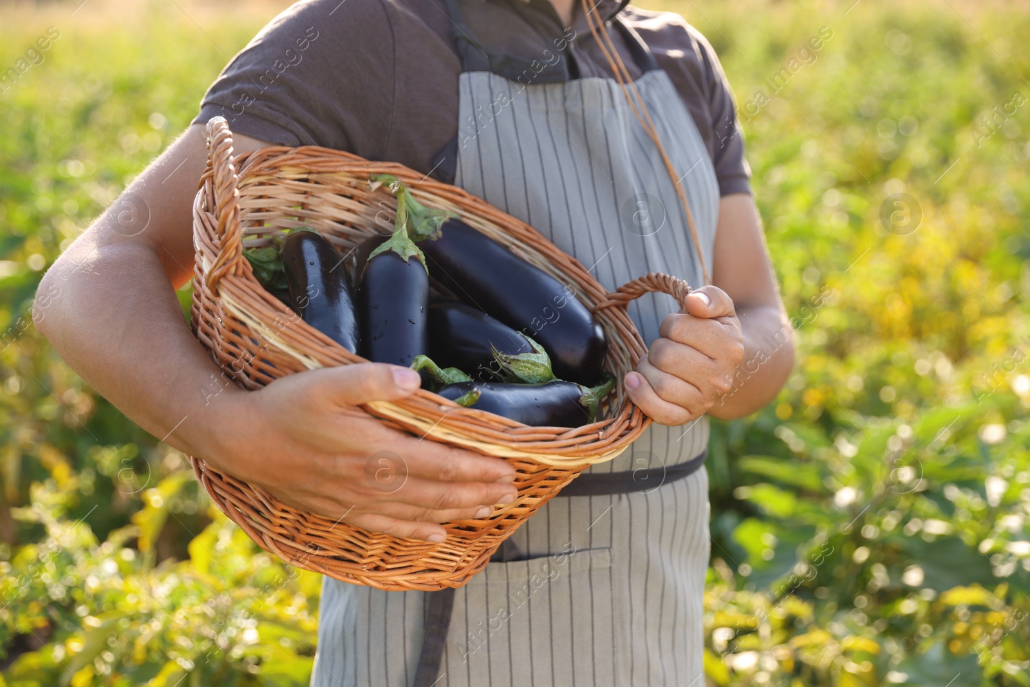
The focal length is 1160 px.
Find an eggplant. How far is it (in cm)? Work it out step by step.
Location: (510, 290)
Edge pixels: (384, 178), (602, 364)
Size in pixels = sqrt((602 - 384)**2 + (364 - 178)**2) = 287 px
Actual size ~ 19.0 cm
Distance = focal length * actual size / size in pixels = 1160 * 19.0 / 287 = 76.8 cm
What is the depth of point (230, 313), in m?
0.623
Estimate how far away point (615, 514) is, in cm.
77.4
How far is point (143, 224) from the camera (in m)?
0.702
